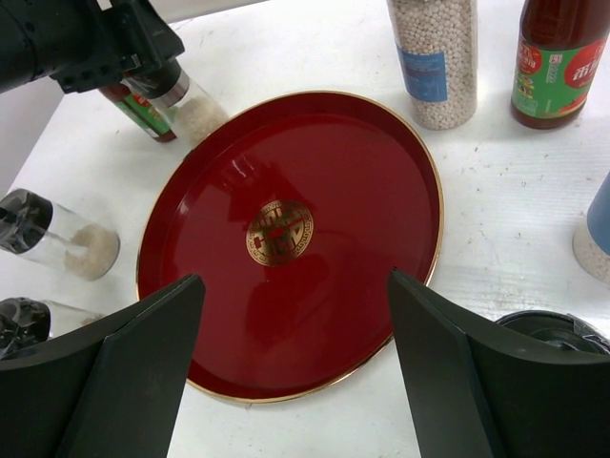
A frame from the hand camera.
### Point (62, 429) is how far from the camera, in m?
roughly 0.066 m

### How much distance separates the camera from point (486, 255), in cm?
roughly 28.3 cm

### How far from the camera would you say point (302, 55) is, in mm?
roughly 460 mm

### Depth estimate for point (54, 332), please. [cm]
roughly 30.7 cm

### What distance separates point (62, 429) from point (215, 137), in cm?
roughly 39.1 cm

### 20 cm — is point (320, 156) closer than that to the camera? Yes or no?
no

